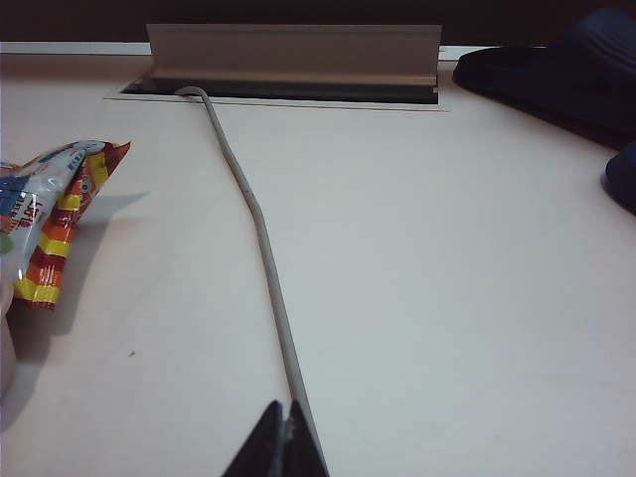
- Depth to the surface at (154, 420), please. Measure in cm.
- 21.5 cm
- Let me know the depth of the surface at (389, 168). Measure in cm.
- 38.7 cm
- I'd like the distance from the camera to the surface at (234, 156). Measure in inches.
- 16.0 in
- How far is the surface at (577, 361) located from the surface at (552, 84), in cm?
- 29.7 cm
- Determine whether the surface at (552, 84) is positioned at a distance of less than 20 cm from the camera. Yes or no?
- no
